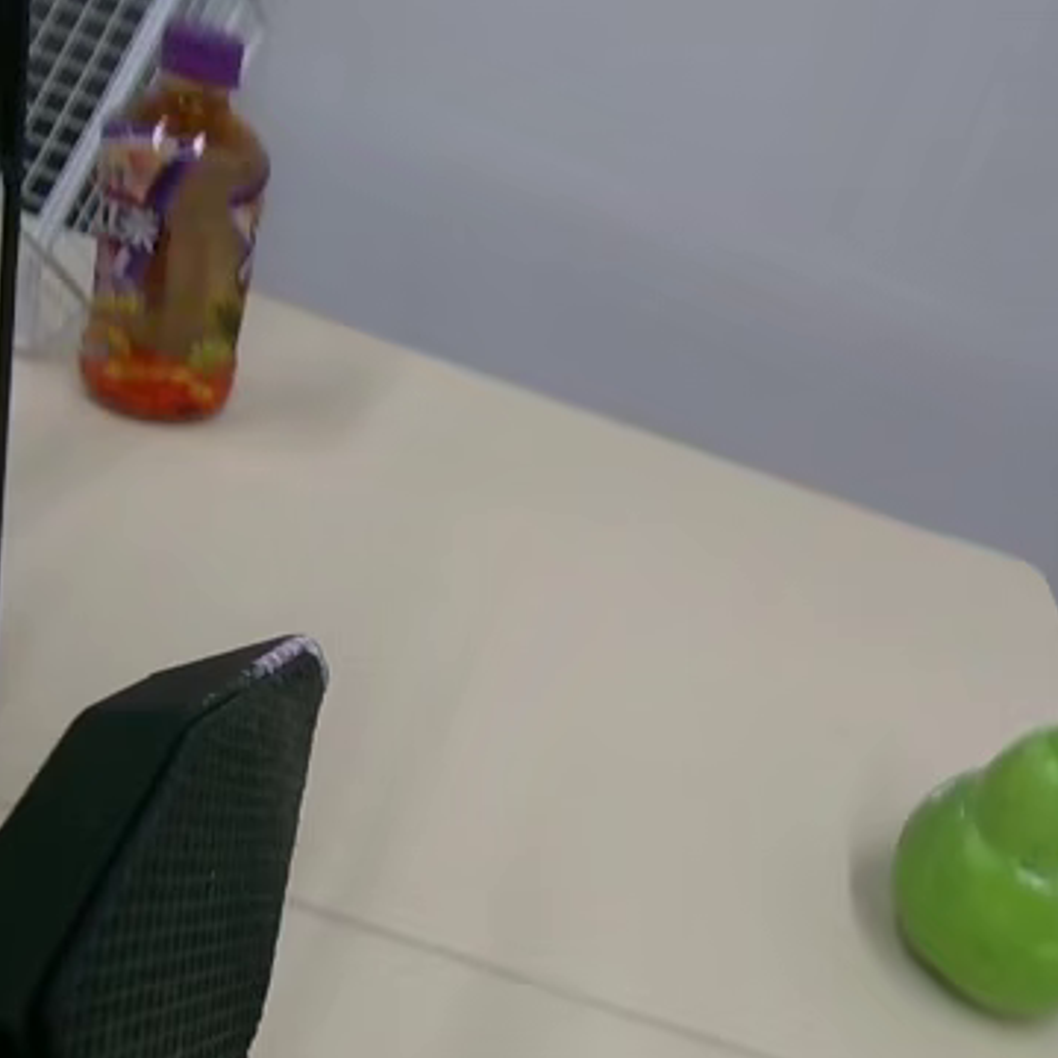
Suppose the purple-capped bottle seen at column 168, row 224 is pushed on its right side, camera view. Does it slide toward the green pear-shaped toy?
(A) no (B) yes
A
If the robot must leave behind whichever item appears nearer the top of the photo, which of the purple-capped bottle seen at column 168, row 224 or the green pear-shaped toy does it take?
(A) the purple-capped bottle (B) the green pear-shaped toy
B
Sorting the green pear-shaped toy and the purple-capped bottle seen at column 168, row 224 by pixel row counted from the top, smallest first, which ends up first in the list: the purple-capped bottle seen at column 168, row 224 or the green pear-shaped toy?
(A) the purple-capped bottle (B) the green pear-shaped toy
A
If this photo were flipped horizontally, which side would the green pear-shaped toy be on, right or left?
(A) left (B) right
A
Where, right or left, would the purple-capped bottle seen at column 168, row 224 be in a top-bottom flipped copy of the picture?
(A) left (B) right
A
